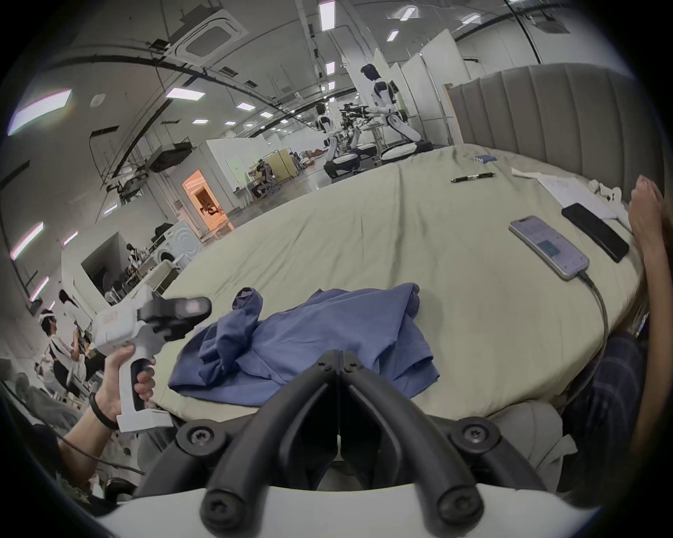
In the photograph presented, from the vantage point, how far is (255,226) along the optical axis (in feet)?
3.306

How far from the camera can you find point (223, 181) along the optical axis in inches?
239.13

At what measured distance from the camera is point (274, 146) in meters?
6.840

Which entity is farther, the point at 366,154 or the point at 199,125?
the point at 199,125

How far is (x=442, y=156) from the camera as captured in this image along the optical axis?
0.746 meters

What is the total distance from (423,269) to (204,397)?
395 millimetres

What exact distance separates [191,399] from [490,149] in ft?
4.222

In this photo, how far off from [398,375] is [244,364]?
0.194m

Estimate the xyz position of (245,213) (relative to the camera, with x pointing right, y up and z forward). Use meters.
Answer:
(-2.850, 1.767, 5.716)

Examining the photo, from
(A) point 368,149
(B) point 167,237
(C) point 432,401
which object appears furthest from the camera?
(A) point 368,149

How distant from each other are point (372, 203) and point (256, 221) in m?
0.780

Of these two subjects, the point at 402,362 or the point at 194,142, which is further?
the point at 194,142

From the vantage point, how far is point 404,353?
0.174 m

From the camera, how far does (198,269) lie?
2.891 ft

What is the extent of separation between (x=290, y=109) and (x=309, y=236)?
28.144 feet

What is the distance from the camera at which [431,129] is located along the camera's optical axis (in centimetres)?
293.6

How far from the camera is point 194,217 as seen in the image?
6508 millimetres

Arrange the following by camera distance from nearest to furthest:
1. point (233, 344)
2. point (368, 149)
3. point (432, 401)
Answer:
point (432, 401), point (233, 344), point (368, 149)

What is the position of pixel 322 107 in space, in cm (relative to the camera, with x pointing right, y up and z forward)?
(-27.6, 316.2, 304.7)

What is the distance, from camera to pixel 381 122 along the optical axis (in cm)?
300.5

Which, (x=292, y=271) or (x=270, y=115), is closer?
(x=292, y=271)

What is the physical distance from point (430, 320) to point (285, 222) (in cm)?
69.1

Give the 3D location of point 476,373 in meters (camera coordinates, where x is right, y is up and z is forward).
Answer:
(0.132, -0.099, 0.141)
